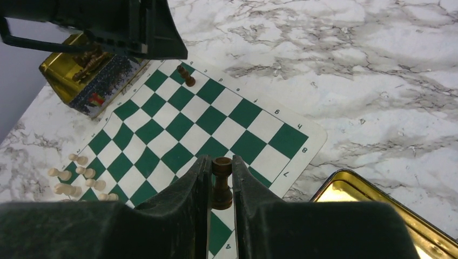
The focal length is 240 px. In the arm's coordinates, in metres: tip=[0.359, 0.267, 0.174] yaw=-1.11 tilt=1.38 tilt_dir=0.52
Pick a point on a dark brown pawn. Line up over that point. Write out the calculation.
Dark brown pawn: at (189, 81)
Going straight down, the gripper lands at: (221, 160)
Offset right in the image: about -0.107 m
Offset up in the image: about 0.200 m
Image right, in the arm's axes = (cos(yaw), sin(yaw)) = (cos(-1.11), sin(-1.11)) = (0.445, -0.896)
Image up, in the arm's axes = (-sin(yaw), cos(yaw)) = (0.896, 0.445)
Move = offset right * image right + offset up * image up = -0.107 * (0.445, -0.896) + 0.200 * (0.896, 0.445) = (0.132, 0.185) m
New position = tip + move = (0.359, 0.267) + (0.132, 0.185) = (0.491, 0.452) m
Length of the move = sqrt(0.132^2 + 0.185^2) = 0.227 m
Lined up before the move (within 0.02 m)? 0.227 >= 0.02, so no
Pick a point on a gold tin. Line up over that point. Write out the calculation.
Gold tin: at (345, 187)
Going straight down, the gripper lands at: (221, 160)
Offset right in the image: about 0.087 m
Offset up in the image: about 0.006 m, ignoring height (the point only appears below the landing spot because of the viewpoint)
Image right, in the arm's axes = (cos(yaw), sin(yaw)) = (cos(-1.11), sin(-1.11)) = (0.445, -0.896)
Image up, in the arm's axes = (-sin(yaw), cos(yaw)) = (0.896, 0.445)
Move = offset right * image right + offset up * image up = 0.087 * (0.445, -0.896) + 0.006 * (0.896, 0.445) = (0.044, -0.075) m
New position = tip + move = (0.359, 0.267) + (0.044, -0.075) = (0.403, 0.192) m
Length of the move = sqrt(0.044^2 + (-0.075)^2) = 0.087 m
Lined up before the move (within 0.02 m)? 0.087 >= 0.02, so no
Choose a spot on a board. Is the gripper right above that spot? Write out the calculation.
Board: at (170, 122)
Going straight down, the gripper lands at: (221, 160)
Offset right in the image: about -0.140 m
Offset up in the image: about 0.134 m
Image right, in the arm's axes = (cos(yaw), sin(yaw)) = (cos(-1.11), sin(-1.11)) = (0.445, -0.896)
Image up, in the arm's axes = (-sin(yaw), cos(yaw)) = (0.896, 0.445)
Move = offset right * image right + offset up * image up = -0.140 * (0.445, -0.896) + 0.134 * (0.896, 0.445) = (0.058, 0.185) m
New position = tip + move = (0.359, 0.267) + (0.058, 0.185) = (0.417, 0.452) m
Length of the move = sqrt(0.058^2 + 0.185^2) = 0.194 m
Lined up (within 0.02 m)? 0.194 >= 0.02, so no
